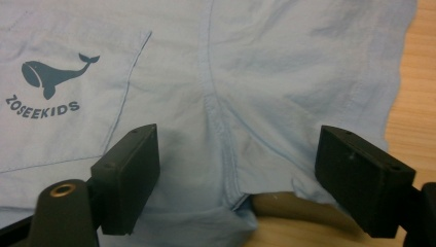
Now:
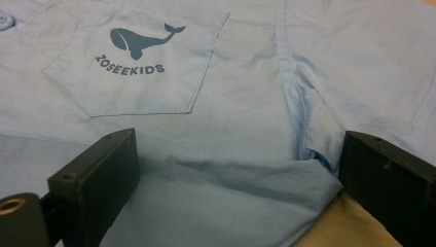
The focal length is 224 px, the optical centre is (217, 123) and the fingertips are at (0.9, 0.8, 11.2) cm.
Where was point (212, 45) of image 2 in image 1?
[129, 76]
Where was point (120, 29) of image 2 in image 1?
[33, 62]
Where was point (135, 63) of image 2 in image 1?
[46, 103]
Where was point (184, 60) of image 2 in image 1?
[100, 93]
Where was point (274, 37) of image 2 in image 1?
[196, 61]
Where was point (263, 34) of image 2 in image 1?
[185, 59]
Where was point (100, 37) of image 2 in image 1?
[10, 74]
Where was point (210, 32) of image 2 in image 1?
[127, 60]
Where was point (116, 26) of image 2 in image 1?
[28, 59]
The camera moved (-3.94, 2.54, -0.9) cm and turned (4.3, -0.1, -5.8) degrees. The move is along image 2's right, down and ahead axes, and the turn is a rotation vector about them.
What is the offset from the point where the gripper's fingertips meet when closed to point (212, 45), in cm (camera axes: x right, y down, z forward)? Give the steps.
Match in image 1: (129, 76)
Lens distortion: small
Without the rotation = (129, 76) rotated by (-4.3, 0.1, 5.8) degrees = (135, 85)
Parallax in x = 135 - 212 = -77 px
Pixels from centre = 135 - 217 = -82 px
Depth = (focal length * move right - pixels from centre * move ahead) / parallax = (224 * (-3.94) - (-82) * (-0.9)) / (-77) = (-882.56 - 73.8) / (-77) = -956.36 / (-77) = 12.4 cm
Right of the camera = (x - centre x) * depth / focal length = (212 - 217) * 12.4 / 224 = -0.3 cm
Down from the camera = (y - centre y) * depth / focal length = (45 - 123) * 12.4 / 224 = -4.3 cm
Offset = (right, down, depth) - fingertips = (-0.3, -4.3, 12.4) - (0.9, 0.8, 11.2) = (-1.2, -5.1, 1.2) cm
Would the fingertips close on that exact spot? no
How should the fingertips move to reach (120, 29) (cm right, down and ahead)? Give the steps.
Match in image 1: (33, 62)
Lens distortion: small
Without the rotation = (33, 62) rotated by (-4.3, 0.1, 5.8) degrees = (43, 62)
Parallax in x = 43 - 120 = -77 px
Pixels from centre = 43 - 217 = -174 px
Depth = (focal length * move right - pixels from centre * move ahead) / parallax = (224 * (-3.94) - (-174) * (-0.9)) / (-77) = (-882.56 - 156.6) / (-77) = -1039.16 / (-77) = 13.5 cm
Right of the camera = (x - centre x) * depth / focal length = (120 - 217) * 13.5 / 224 = -5.8 cm
Down from the camera = (y - centre y) * depth / focal length = (29 - 123) * 13.5 / 224 = -5.7 cm
Offset = (right, down, depth) - fingertips = (-5.8, -5.7, 13.5) - (0.9, 0.8, 11.2) = (-6.7, -6.5, 2.3) cm
Would the fingertips close on that exact spot? no
